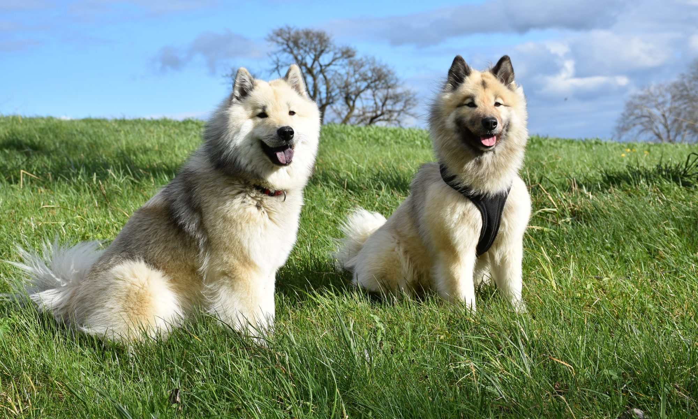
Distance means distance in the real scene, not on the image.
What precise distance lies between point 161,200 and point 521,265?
2832mm

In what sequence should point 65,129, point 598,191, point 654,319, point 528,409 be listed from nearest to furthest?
point 528,409, point 654,319, point 598,191, point 65,129

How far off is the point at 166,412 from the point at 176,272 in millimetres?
1180

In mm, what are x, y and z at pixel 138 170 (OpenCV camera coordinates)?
(-3168, -592, 7473)

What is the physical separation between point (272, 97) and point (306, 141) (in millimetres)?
369

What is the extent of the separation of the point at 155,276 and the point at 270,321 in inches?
30.5

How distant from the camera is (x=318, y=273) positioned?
168 inches

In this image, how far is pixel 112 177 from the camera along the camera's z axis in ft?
22.1

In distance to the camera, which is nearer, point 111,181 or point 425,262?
point 425,262

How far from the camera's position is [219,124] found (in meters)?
3.41

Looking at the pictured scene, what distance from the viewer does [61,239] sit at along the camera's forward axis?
199 inches

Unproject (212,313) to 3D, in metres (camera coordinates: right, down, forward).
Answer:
(-0.88, 0.67, 3.21)

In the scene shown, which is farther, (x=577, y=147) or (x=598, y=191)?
(x=577, y=147)

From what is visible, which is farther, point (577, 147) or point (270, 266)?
point (577, 147)

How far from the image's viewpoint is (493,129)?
10.5 ft

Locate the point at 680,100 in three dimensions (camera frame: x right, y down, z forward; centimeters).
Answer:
(2016, -666, 3020)

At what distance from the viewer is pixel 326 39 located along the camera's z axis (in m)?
34.0

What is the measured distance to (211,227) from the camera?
10.5 ft

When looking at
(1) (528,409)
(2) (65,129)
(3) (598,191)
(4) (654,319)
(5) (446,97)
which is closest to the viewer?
(1) (528,409)

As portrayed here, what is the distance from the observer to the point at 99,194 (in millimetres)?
6195

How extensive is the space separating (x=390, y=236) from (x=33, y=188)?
18.4 feet

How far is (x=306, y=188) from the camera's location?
6234 millimetres

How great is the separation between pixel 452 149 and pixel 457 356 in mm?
1450
